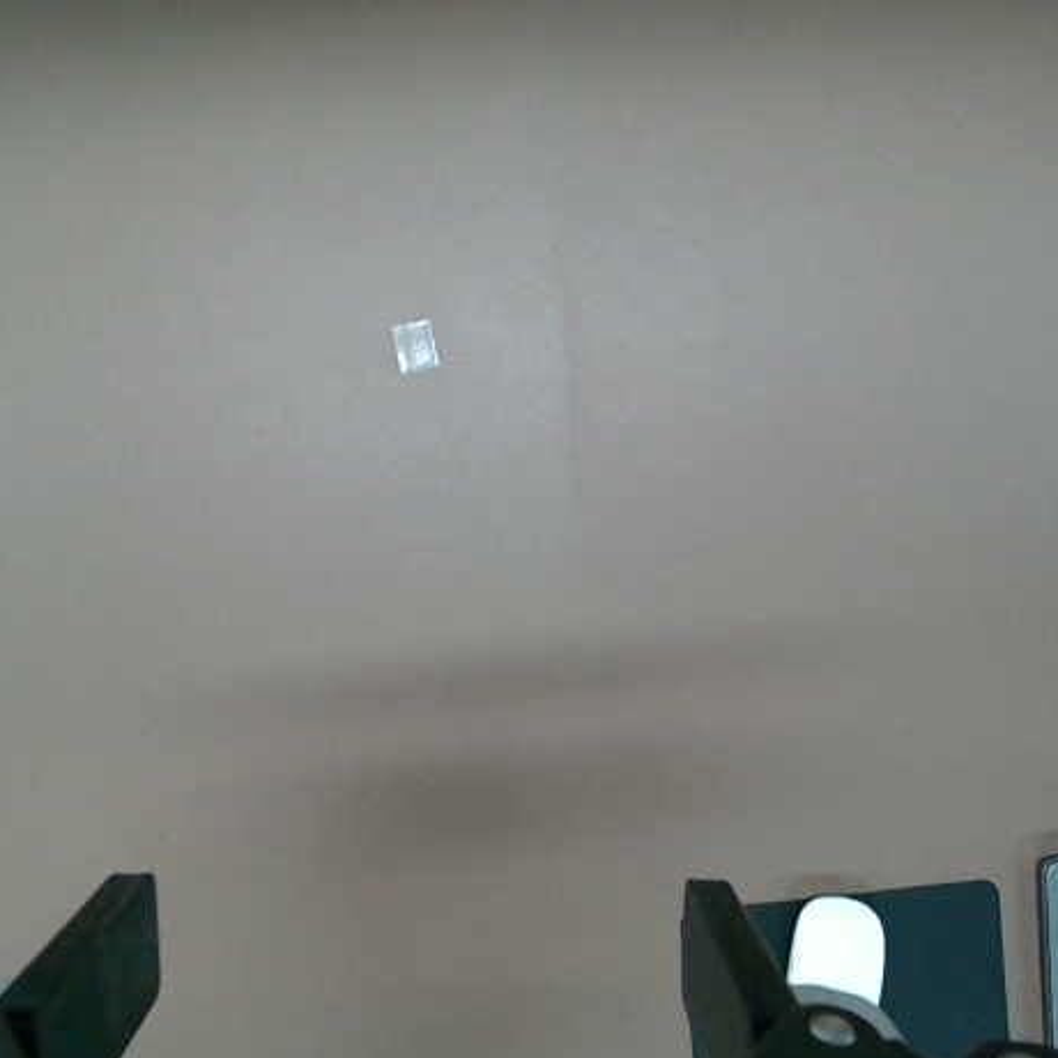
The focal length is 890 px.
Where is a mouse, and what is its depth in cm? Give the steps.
Location: (836, 939)
Edge pixels: (794, 936), (884, 958)
Size in pixels = sqrt((884 - 794)^2 + (958 - 936)^2) = 93 px
Real size ≈ 5.7 cm
Distance = focal length * real size / size in pixels = 890 * 5.7 / 93 = 54.5 cm
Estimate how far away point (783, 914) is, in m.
0.57
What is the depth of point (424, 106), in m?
0.53
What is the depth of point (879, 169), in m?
0.53
